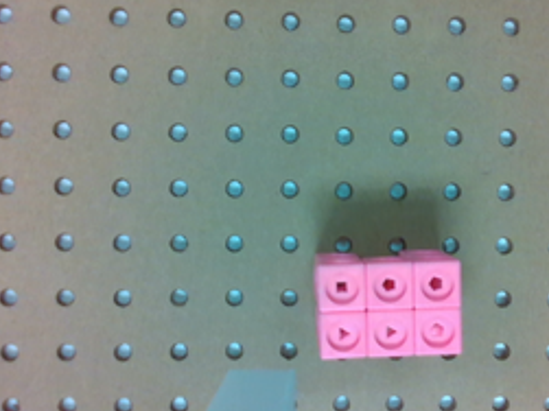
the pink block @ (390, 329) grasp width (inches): 0.7
